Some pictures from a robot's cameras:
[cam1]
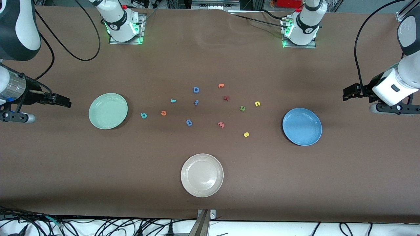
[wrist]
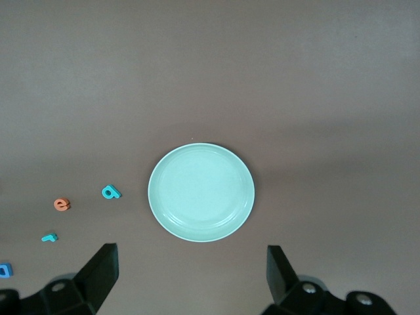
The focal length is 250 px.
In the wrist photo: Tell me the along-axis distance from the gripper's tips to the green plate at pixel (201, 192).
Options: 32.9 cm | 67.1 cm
32.9 cm
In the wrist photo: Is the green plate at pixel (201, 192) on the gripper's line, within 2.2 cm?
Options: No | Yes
No
